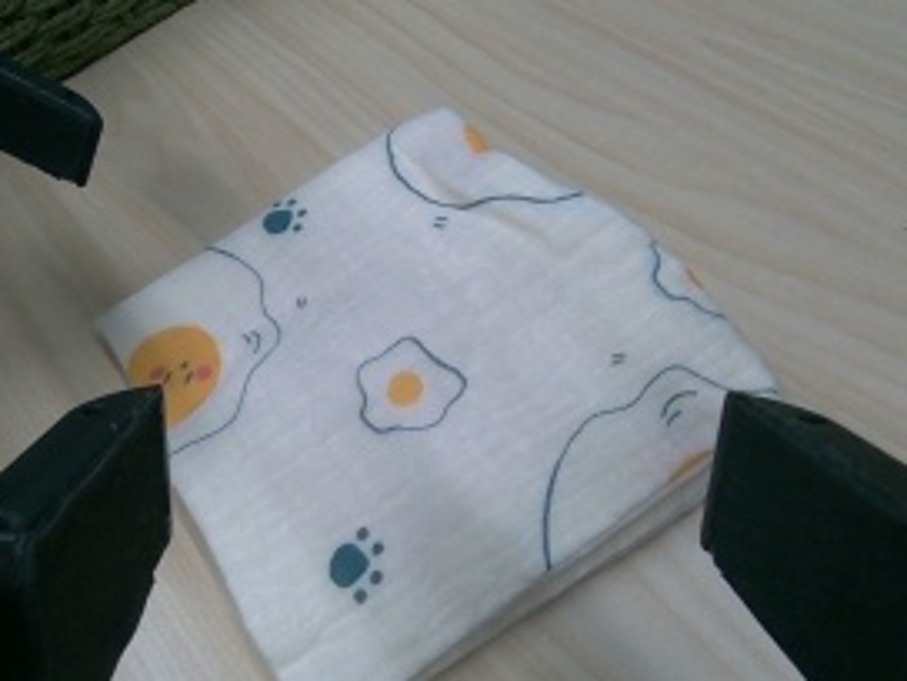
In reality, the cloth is 0.146 meters wide.
